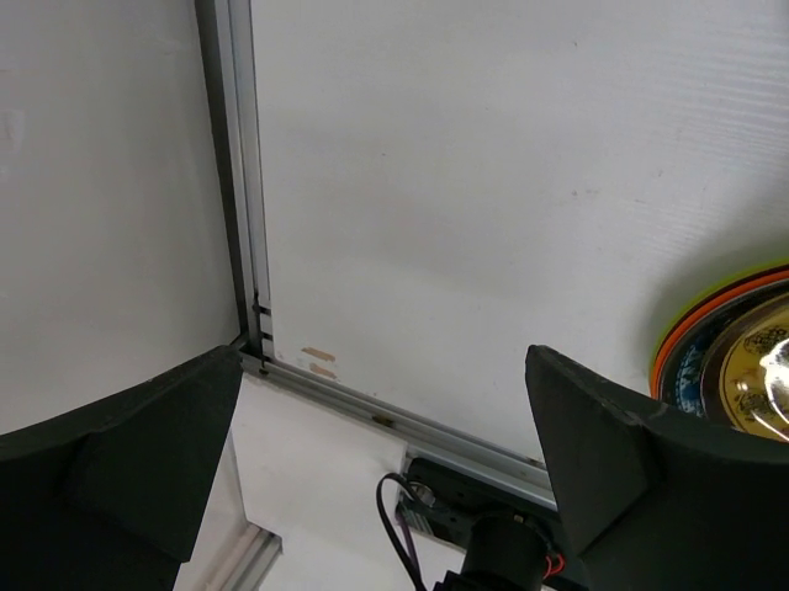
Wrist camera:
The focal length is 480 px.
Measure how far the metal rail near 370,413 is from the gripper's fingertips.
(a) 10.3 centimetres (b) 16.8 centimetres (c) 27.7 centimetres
c

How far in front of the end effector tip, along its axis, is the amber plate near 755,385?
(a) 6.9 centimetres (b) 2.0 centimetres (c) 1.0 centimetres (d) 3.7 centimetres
d

